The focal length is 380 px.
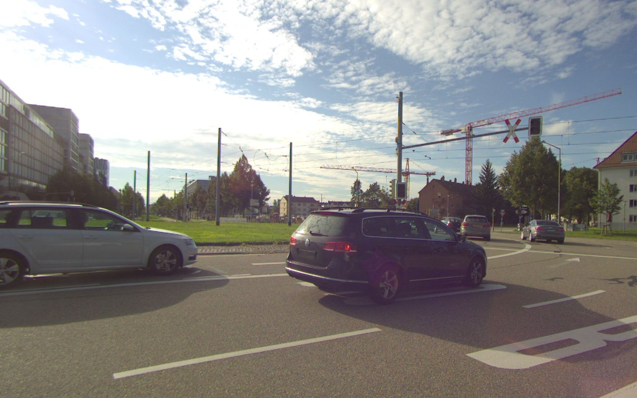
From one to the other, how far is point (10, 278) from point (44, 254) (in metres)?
1.03

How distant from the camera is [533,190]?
45175mm

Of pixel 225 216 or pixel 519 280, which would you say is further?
pixel 225 216

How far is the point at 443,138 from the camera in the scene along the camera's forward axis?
22553mm

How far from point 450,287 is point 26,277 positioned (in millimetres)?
8141

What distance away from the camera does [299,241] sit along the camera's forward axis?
5326 millimetres

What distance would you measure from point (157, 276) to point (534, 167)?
48.9 metres

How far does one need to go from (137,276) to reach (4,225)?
8.08ft

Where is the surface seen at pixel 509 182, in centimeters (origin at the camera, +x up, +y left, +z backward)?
(206, -2407, -4766)

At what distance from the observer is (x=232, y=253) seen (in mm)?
11885

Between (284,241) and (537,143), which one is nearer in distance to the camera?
(284,241)

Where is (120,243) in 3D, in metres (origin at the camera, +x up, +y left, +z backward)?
(-0.86, 3.97, -7.64)

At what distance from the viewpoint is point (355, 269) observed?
5.65 meters

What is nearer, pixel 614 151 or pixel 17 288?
pixel 17 288

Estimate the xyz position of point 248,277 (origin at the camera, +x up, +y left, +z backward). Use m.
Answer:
(-1.56, 1.45, -7.82)

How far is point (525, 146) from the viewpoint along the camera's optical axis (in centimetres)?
4872

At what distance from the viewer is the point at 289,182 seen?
41.2 m

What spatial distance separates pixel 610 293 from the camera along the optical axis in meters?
7.19

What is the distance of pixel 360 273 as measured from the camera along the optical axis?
5.70 metres

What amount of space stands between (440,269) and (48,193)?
91.1 m

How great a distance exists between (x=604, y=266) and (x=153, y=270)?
40.9 feet

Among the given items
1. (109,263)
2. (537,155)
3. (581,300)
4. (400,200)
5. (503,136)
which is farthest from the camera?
(537,155)

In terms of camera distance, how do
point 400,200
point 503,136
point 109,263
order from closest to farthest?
1. point 109,263
2. point 503,136
3. point 400,200
